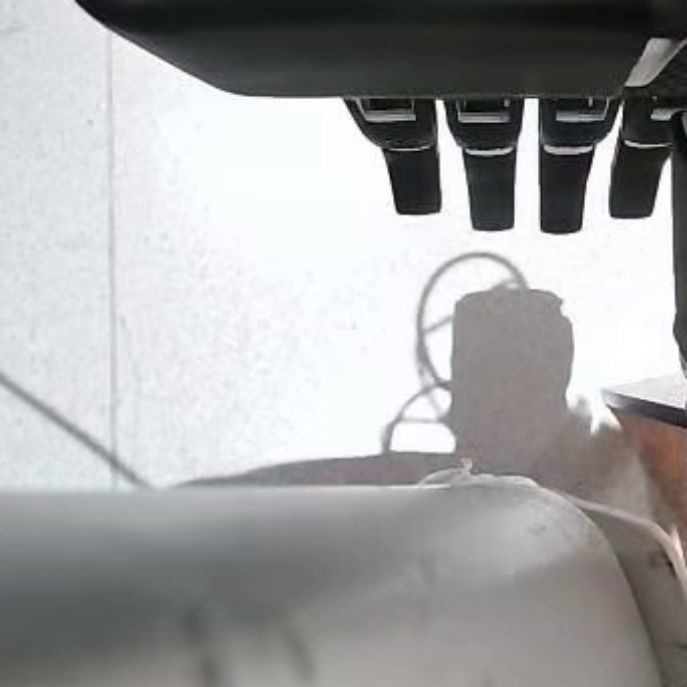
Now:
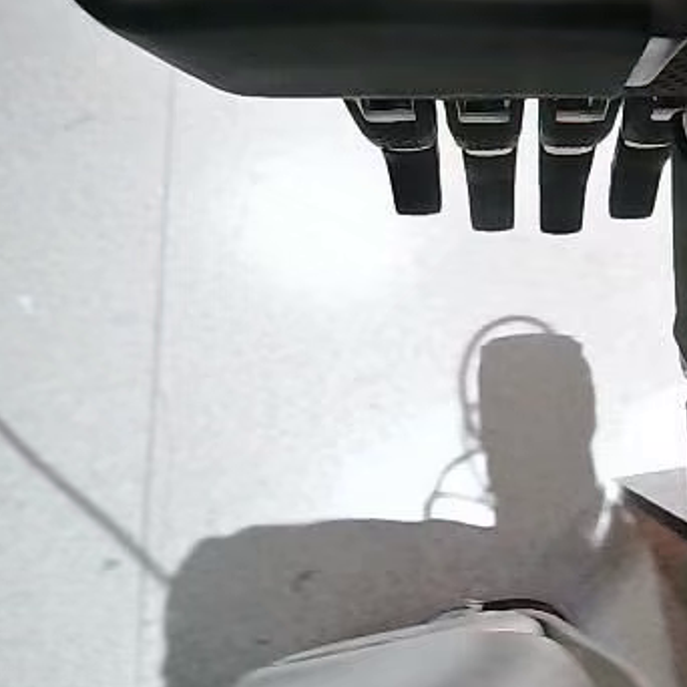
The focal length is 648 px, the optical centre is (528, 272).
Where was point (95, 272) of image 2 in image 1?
[38, 194]
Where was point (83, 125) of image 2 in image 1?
[12, 36]
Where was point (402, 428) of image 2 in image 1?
[382, 347]
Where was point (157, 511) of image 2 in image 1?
[126, 440]
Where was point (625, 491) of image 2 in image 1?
[613, 396]
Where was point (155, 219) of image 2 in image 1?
[101, 137]
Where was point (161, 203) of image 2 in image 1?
[106, 120]
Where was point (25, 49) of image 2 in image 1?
out of view
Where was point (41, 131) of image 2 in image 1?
out of view
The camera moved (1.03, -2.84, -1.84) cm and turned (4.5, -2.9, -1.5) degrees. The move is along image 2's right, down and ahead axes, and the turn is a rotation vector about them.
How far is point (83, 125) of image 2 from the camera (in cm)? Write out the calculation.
Match in image 1: (12, 36)
Lens distortion: small
With the camera's turn undone = (12, 36) rotated by (-4.5, 2.9, 1.5) degrees = (81, 88)
Shift in y = 88 - 125 = -37 px
Pixels from centre = 88 - 272 = -184 px
Depth = (focal length * move down - pixels from centre * move ahead) / shift = (648 * (-2.84) - (-184) * (-1.84)) / (-37) = (-1840.32 - 338.56) / (-37) = -2178.88 / (-37) = 58.9 cm
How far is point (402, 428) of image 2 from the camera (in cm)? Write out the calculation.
Match in image 1: (382, 347)
Lens distortion: small
With the camera's turn undone = (382, 347) rotated by (-4.5, 2.9, 1.5) degrees = (412, 395)
Shift in y = 395 - 428 = -33 px
Pixels from centre = 395 - 272 = 123 px
Depth = (focal length * move down - pixels from centre * move ahead) / shift = (648 * (-2.84) - 123 * (-1.84)) / (-33) = (-1840.32 - (-226.32)) / (-33) = -1614 / (-33) = 48.9 cm
